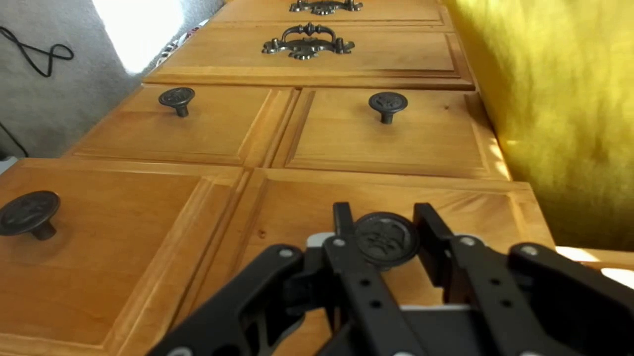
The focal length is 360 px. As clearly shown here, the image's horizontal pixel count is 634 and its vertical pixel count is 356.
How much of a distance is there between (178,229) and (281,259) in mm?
121

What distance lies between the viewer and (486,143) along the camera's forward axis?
27.5 centimetres

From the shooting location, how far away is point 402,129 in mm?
295

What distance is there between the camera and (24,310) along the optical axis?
0.18m

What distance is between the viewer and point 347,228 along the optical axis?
14.1cm

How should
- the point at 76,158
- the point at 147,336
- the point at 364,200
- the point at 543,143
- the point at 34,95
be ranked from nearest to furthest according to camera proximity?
the point at 147,336
the point at 364,200
the point at 543,143
the point at 76,158
the point at 34,95

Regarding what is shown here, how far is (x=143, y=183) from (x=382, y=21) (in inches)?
14.97

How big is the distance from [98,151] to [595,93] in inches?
14.65

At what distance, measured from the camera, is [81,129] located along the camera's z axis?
101.0cm

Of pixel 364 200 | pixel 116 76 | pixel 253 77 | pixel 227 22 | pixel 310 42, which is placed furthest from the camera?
pixel 116 76

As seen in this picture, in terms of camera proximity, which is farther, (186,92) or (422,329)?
(186,92)

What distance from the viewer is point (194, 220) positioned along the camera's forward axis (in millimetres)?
220

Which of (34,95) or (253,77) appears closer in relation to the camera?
(253,77)

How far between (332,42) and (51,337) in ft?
1.22

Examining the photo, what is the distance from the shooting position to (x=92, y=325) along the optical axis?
0.17 meters

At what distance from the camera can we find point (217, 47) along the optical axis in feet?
1.48

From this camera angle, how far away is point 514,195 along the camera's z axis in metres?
0.23

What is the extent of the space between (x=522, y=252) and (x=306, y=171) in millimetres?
166

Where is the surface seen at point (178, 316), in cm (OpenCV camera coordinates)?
(-6.7, 6.5, 17.2)

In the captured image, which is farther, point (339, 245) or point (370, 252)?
point (370, 252)

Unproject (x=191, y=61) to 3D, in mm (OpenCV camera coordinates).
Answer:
(-150, -140, 425)

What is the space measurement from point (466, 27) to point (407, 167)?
0.11 metres

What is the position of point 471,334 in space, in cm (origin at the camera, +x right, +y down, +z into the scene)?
(3.6, 3.7, 8.7)
